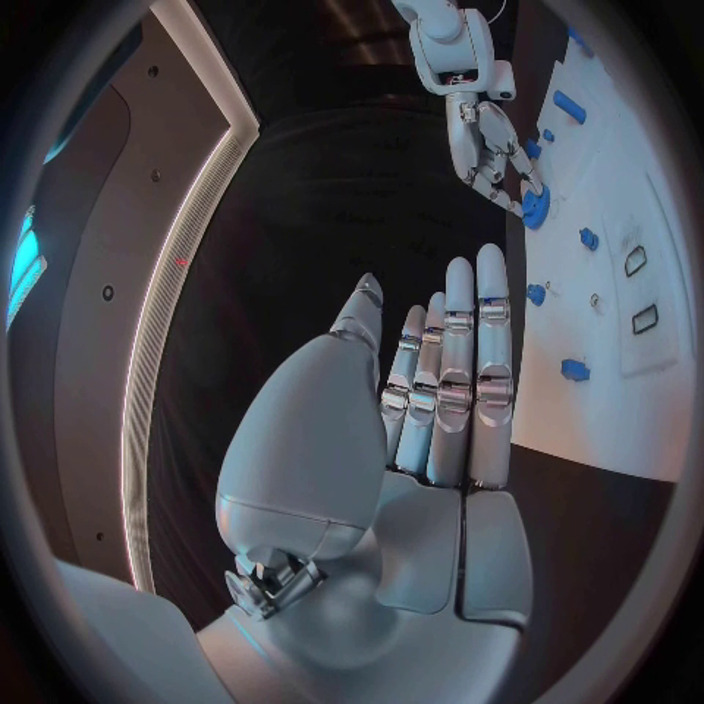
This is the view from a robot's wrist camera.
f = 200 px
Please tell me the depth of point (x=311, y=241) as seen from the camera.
66 centimeters.
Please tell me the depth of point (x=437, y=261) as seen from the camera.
53 centimeters.
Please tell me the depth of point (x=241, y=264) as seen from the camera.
74 centimeters.
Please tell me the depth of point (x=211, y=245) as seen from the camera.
86 centimeters.
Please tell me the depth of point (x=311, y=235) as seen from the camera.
66 centimeters.
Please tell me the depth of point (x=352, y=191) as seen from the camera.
66 centimeters.
